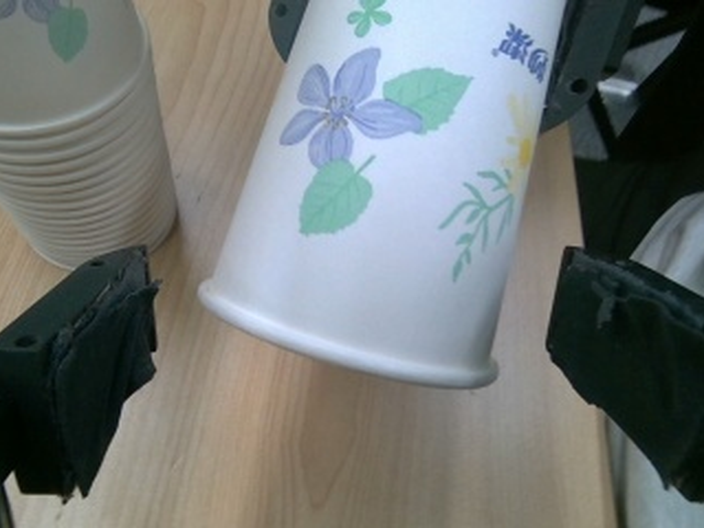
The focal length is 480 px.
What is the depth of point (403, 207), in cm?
8.8
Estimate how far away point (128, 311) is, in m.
0.09
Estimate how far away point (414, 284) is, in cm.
8.9
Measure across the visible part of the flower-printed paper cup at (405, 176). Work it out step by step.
Actual span: about 5.5 cm
Edge pixels: (258, 149), (521, 198)
Span in pixels = sqrt((521 - 258)^2 + (198 - 149)^2) = 268 px
